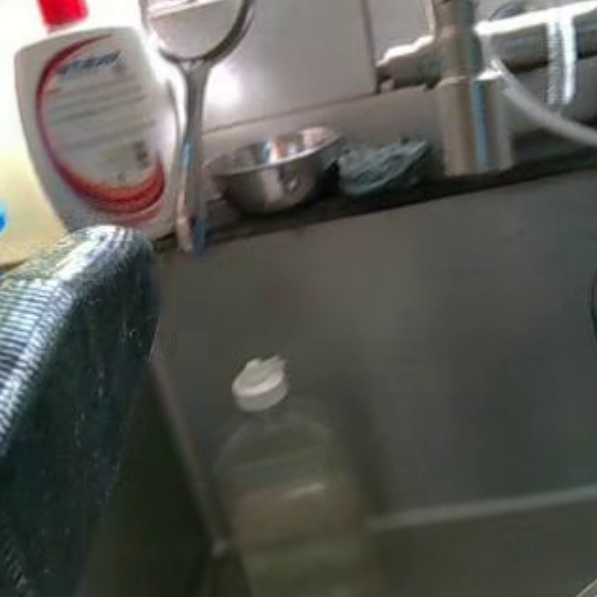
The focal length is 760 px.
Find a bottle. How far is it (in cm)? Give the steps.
Pixel: (289, 511)
Opposite edges: (228, 513), (355, 479)
Span in pixels = √((355 - 228)² + (513 - 479)²) = 131 px
Physical span ≈ 7.4 cm
Depth = focal length · physical span / span in pixels = 760 · 7.4 / 131 = 42.9 cm
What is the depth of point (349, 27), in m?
0.451
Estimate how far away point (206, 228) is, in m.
0.445
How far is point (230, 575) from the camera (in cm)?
47.9
